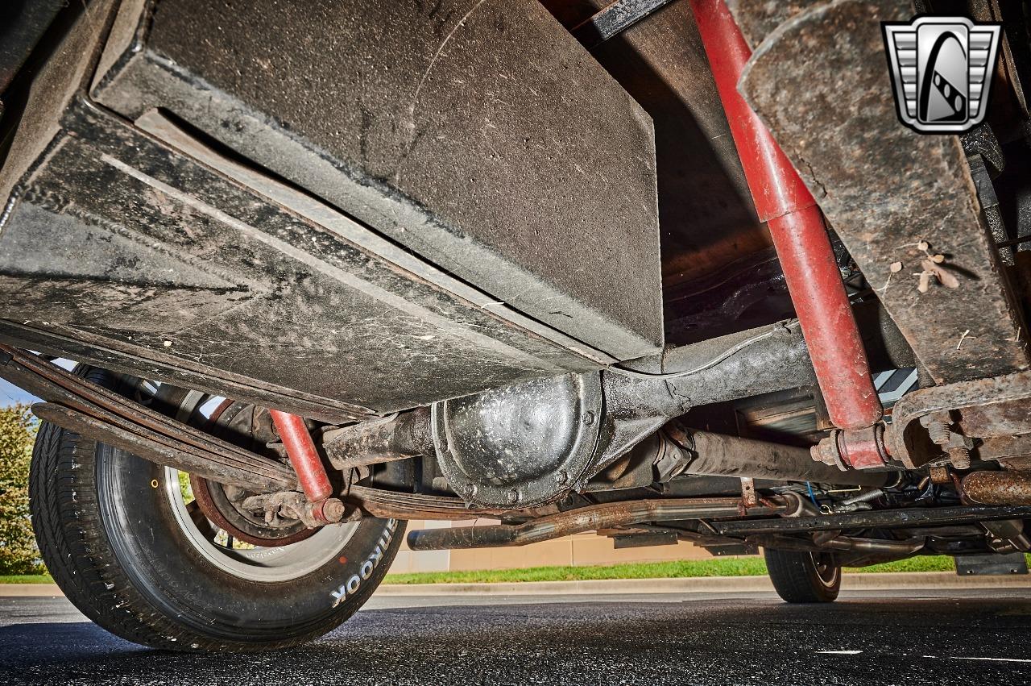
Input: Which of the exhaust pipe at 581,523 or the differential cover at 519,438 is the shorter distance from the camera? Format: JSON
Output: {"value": "differential cover"}
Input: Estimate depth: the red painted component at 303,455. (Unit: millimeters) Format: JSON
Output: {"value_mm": 1126}
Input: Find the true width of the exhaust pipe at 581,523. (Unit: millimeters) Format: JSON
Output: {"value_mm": 55}
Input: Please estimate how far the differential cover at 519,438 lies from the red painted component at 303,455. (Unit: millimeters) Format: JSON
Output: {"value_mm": 408}
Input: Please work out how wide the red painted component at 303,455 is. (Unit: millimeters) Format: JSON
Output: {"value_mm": 49}
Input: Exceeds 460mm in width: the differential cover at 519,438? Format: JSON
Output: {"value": false}
